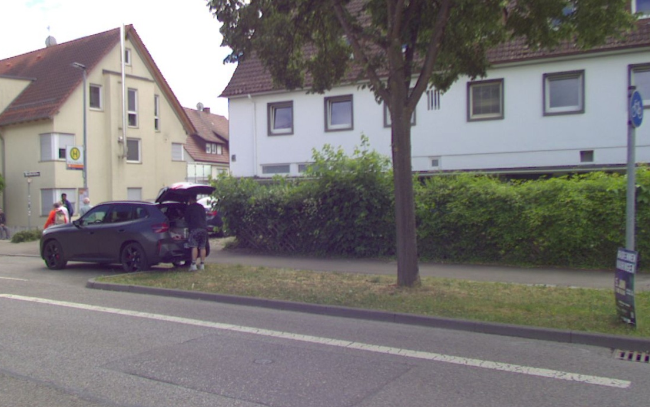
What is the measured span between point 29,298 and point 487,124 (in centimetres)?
1768

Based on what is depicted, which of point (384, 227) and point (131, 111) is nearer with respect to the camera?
point (384, 227)

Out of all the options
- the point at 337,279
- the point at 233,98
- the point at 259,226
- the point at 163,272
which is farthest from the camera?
the point at 233,98

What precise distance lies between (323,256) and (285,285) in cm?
467

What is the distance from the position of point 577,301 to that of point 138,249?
8.33 m

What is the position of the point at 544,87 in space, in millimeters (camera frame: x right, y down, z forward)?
(7534, -3962, 22056)

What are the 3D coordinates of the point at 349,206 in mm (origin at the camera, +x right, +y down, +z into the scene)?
(545, 77, 14375)

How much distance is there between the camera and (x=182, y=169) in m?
36.6

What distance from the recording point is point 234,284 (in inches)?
426

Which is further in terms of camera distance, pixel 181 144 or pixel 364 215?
pixel 181 144

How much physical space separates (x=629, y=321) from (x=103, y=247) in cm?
1019

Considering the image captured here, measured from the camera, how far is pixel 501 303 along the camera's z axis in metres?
8.63

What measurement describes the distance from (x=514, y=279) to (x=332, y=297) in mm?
4030

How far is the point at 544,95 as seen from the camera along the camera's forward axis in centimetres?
2211

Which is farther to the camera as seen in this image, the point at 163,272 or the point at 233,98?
the point at 233,98

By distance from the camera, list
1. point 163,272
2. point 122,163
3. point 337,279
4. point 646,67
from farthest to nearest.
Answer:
1. point 122,163
2. point 646,67
3. point 163,272
4. point 337,279

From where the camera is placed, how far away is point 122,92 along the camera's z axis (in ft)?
103

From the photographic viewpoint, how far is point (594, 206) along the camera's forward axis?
480 inches

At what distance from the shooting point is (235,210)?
53.2 ft

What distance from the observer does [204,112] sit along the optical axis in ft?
218

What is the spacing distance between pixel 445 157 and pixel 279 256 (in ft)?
33.1

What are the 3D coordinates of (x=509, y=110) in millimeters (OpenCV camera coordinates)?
(6493, -3251, 22492)

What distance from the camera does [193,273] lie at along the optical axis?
1255 cm
